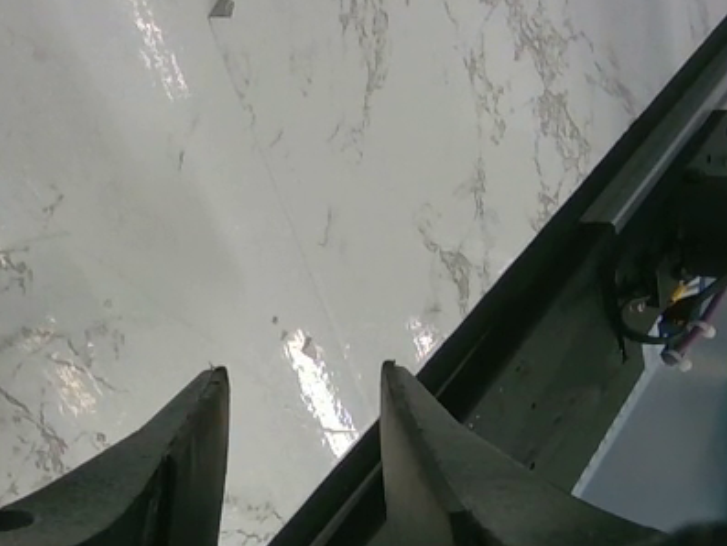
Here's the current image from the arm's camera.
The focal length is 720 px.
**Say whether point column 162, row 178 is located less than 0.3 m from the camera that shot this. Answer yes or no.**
yes

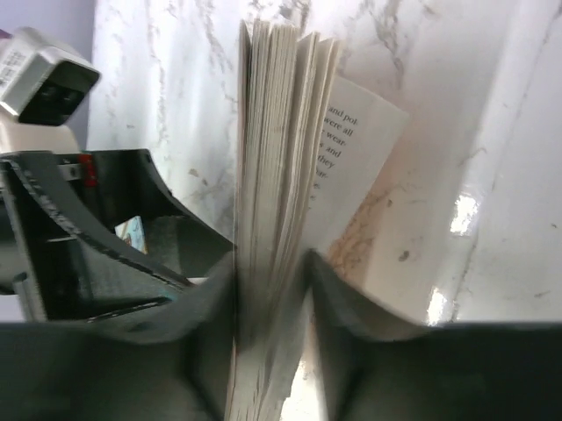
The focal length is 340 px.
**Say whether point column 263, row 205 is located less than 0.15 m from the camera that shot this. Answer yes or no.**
yes

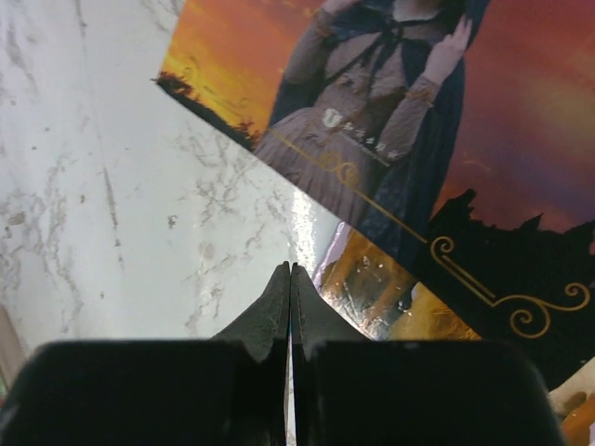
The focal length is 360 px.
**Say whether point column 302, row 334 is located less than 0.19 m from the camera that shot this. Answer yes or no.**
yes

